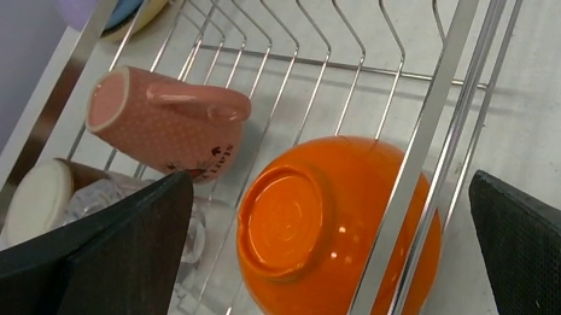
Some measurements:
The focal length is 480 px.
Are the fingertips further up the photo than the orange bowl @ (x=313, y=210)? Yes.
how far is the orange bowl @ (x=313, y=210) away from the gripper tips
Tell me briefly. Distance from the fingertips to the orange bowl @ (x=313, y=210): 7.3 cm.
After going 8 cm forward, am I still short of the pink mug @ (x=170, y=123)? Yes
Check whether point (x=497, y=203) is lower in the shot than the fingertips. Yes.
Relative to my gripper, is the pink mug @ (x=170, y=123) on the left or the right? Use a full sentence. To reach the pink mug @ (x=170, y=123), the hand has to go left.
